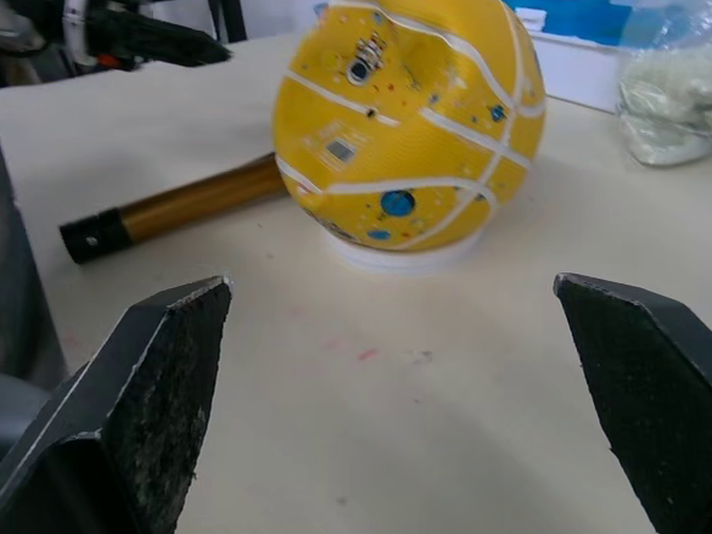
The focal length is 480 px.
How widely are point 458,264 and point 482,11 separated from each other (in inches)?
5.65

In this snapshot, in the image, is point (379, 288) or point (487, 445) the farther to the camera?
point (379, 288)

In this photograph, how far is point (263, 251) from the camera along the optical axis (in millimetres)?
326

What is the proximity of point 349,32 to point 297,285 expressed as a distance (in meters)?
0.156

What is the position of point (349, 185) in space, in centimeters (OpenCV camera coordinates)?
(-0.3, -4.2, 24.5)

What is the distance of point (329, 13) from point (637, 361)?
27.5 centimetres

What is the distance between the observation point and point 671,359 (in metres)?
0.068

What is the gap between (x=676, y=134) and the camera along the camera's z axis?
379 millimetres

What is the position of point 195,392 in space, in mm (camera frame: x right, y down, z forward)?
(-27, 21, 79)

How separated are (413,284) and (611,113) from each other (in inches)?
13.05

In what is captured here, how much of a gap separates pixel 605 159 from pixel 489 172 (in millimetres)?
224

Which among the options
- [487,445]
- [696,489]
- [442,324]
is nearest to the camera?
[696,489]

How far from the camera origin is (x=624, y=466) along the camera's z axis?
79mm

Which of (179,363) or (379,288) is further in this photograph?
(379,288)

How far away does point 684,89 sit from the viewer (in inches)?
14.58

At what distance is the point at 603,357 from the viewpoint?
85 mm

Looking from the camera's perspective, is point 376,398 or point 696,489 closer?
point 696,489

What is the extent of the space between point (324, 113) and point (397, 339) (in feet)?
0.474

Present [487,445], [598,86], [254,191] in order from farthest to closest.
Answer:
[598,86] → [254,191] → [487,445]

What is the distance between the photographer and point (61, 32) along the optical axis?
0.325 m

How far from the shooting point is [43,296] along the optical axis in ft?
0.997

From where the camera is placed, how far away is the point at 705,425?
0.203 feet

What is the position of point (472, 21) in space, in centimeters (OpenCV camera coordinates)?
(5.6, -11.7, 22.4)
